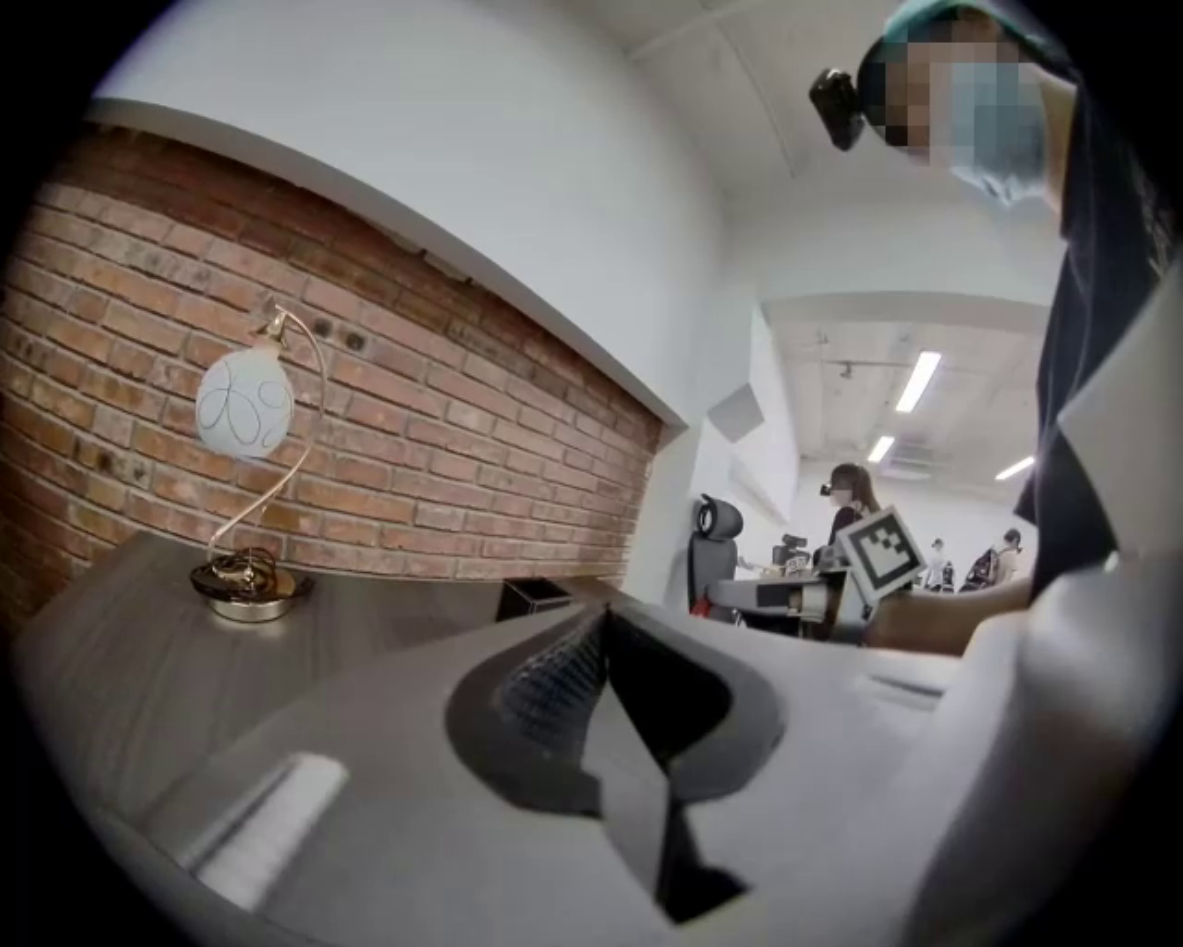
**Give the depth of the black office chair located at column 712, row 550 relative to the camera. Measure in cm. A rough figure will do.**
97

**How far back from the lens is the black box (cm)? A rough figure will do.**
40

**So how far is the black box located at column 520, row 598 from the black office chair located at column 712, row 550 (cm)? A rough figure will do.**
80

